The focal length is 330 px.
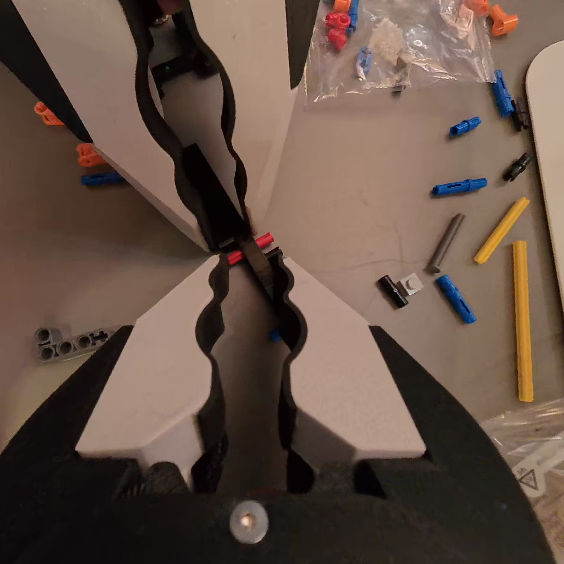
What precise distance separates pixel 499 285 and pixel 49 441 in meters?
0.180

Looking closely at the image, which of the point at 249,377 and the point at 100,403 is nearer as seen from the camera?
the point at 100,403

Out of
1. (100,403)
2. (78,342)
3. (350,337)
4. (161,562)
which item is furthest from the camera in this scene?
(78,342)

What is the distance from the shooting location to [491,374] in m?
0.153

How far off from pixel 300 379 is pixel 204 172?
0.390ft

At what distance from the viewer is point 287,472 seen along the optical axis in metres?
0.137

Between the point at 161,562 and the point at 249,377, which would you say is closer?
the point at 161,562

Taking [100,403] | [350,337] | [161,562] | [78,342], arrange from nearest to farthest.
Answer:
[161,562], [100,403], [350,337], [78,342]

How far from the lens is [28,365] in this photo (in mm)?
136

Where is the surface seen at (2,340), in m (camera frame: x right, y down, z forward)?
(-0.126, 0.026, 0.137)

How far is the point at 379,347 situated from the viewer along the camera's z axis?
0.089m

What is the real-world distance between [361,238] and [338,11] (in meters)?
0.125

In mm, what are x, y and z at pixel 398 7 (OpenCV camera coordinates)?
(62, -149, 192)

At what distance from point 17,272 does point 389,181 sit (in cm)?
18.3

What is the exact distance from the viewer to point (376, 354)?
87mm

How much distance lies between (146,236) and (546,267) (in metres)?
0.188

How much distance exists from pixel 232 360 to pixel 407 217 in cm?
10.7

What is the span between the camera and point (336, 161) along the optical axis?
0.171 m

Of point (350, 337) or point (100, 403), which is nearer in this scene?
point (100, 403)

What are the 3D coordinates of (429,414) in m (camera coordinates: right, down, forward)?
(0.031, 0.028, 0.072)

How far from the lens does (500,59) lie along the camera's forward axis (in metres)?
0.191

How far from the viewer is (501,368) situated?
0.507 feet

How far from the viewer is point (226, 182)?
0.163 m
